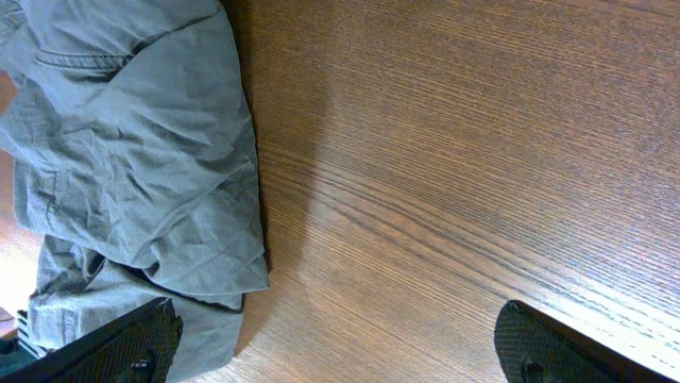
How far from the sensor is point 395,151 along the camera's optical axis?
22.9 centimetres

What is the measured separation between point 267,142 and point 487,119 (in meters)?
0.157

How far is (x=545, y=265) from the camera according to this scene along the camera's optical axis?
0.207 meters

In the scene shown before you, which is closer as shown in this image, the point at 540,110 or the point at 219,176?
the point at 540,110

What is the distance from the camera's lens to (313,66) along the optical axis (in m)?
0.239

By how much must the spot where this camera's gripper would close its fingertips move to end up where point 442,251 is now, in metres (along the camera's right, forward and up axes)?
(0.071, 0.136, -0.006)

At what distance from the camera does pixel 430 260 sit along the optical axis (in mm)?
235

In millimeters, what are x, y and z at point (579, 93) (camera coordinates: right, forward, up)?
(129, 182, 52)

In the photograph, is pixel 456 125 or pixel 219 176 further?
pixel 219 176

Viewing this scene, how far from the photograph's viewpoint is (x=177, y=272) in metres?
0.247

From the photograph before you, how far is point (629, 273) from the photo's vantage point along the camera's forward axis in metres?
0.190

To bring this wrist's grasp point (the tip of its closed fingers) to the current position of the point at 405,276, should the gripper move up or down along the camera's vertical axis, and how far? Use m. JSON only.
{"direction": "down", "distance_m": 0.026}

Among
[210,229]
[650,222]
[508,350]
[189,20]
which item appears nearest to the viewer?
[508,350]

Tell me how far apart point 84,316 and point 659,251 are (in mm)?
414

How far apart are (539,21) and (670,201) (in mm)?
115

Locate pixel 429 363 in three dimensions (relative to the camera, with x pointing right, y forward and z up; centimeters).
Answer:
(6.9, 25.3, -12.7)

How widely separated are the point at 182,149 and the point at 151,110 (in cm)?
3.3

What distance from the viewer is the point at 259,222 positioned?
10.78 inches

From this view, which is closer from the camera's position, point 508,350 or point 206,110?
point 508,350

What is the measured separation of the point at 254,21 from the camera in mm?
250

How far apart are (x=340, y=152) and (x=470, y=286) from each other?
12.6cm

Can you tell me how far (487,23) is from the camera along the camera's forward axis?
192mm

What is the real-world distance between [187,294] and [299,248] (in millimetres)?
91

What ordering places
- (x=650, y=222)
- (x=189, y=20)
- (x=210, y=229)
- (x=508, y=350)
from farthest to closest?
1. (x=210, y=229)
2. (x=189, y=20)
3. (x=650, y=222)
4. (x=508, y=350)

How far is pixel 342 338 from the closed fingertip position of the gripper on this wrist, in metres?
0.205

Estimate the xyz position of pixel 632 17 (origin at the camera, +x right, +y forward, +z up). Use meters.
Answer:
(0.144, 0.167, 0.084)

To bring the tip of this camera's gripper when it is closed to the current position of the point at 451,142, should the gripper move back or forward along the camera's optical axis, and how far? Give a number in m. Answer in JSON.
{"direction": "forward", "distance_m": 0.119}
